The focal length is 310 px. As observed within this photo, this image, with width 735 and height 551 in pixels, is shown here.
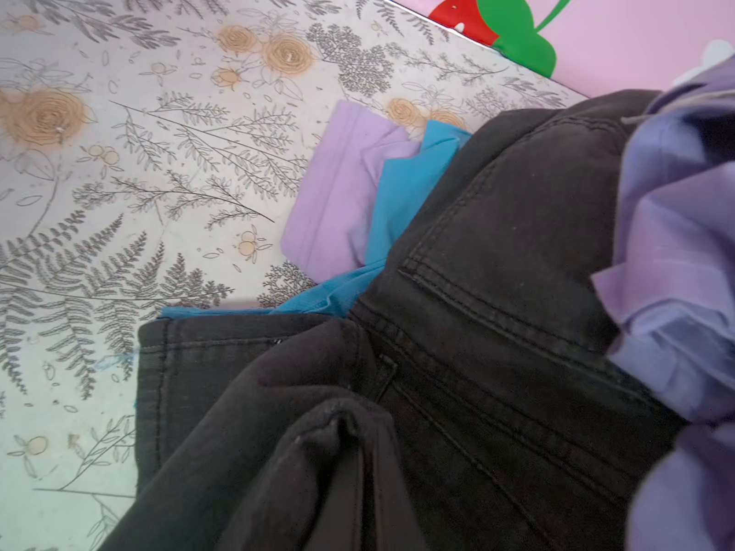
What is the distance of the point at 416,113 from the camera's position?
27.3 centimetres

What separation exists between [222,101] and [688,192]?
273 millimetres

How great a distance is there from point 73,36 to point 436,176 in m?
0.281

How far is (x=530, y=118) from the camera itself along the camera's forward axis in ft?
0.679

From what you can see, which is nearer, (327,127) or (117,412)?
(117,412)

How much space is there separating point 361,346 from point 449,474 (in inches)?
2.75

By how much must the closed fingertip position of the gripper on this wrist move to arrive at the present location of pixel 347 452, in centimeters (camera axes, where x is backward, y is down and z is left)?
(1.5, -0.6, 0.5)

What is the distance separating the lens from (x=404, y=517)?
61mm

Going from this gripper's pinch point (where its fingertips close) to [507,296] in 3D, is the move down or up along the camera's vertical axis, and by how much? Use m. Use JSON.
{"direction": "up", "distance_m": 0.039}

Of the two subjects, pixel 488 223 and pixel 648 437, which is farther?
pixel 488 223

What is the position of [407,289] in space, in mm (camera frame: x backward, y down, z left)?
(-171, 7, -22)

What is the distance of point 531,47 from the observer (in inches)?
12.78

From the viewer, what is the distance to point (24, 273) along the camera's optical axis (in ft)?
0.586

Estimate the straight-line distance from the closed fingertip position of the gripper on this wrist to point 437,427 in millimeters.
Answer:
67

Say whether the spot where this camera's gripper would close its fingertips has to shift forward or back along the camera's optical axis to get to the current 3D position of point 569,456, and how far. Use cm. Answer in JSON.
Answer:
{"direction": "forward", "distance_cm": 2.7}

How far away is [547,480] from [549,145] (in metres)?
0.152

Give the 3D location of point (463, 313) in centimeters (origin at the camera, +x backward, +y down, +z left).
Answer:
(-15.3, 1.8, -4.8)

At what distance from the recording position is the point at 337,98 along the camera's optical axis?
259 millimetres

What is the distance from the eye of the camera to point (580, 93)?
34.7 cm

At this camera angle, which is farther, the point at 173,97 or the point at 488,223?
the point at 173,97

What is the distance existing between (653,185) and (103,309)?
27.6cm

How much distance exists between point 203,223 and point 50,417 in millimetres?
125

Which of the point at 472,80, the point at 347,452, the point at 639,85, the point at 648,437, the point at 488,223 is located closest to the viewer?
the point at 347,452

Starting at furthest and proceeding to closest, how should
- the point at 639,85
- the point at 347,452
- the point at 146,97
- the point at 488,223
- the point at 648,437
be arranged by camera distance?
the point at 639,85 > the point at 146,97 > the point at 488,223 > the point at 648,437 > the point at 347,452

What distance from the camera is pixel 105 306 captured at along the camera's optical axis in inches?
7.19

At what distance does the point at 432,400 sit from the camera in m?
0.154

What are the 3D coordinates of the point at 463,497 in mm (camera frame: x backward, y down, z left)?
(-137, 91, -42)
